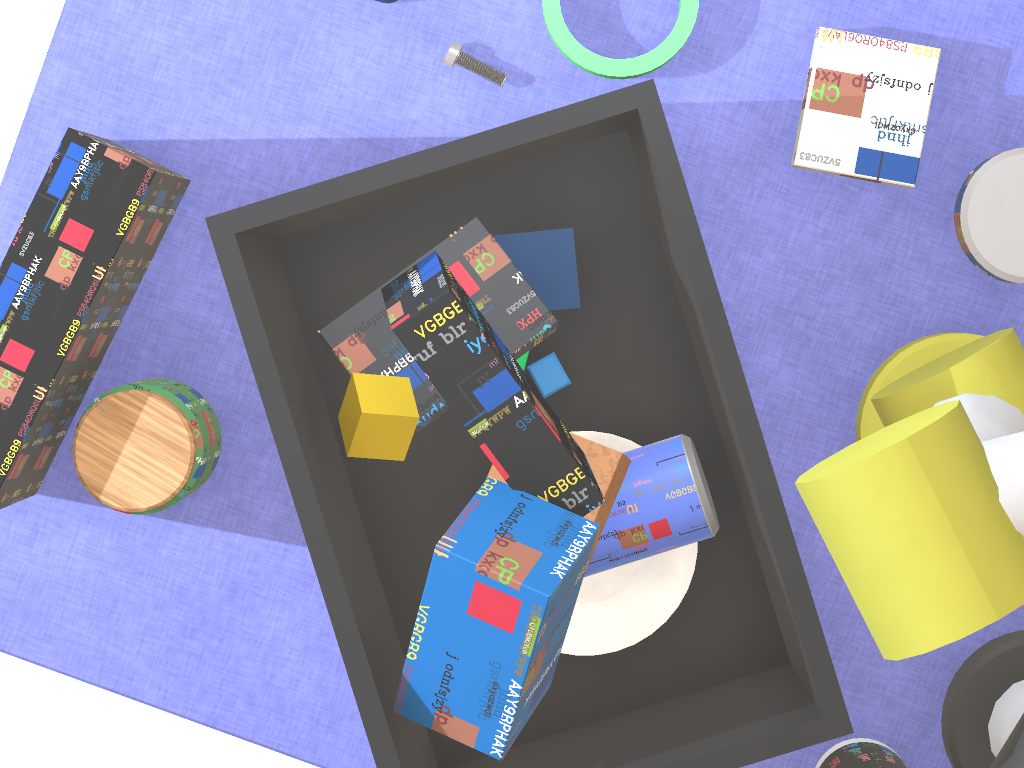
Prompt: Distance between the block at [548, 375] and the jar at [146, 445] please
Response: 26 cm

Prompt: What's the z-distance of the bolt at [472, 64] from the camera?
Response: 173 cm

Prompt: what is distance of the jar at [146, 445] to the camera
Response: 164 cm

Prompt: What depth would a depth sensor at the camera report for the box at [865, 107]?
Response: 171 cm

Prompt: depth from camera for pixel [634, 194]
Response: 174 cm

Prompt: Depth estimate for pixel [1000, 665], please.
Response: 171 cm

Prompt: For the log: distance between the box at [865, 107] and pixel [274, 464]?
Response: 43 cm

